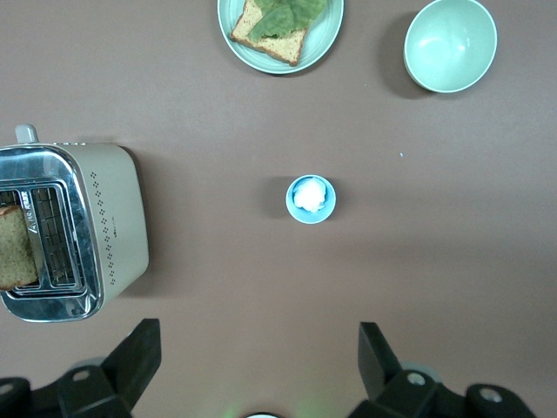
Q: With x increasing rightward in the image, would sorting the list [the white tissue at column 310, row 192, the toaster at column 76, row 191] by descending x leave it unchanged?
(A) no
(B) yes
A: B
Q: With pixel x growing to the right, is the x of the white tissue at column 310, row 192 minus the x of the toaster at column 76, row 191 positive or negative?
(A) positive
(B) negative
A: A
